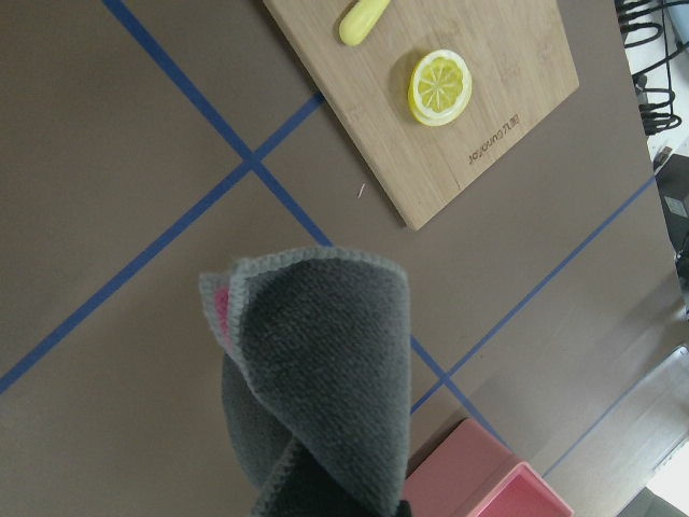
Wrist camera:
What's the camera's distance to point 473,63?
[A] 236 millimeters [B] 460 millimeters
B
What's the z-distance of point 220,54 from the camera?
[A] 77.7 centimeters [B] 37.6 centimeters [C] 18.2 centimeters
B
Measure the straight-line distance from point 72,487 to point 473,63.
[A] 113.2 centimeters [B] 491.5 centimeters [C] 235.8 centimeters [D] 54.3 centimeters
D
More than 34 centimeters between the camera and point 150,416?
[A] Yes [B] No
A
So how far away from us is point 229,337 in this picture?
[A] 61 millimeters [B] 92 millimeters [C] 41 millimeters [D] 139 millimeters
D
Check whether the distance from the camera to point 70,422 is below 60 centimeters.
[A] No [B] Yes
B
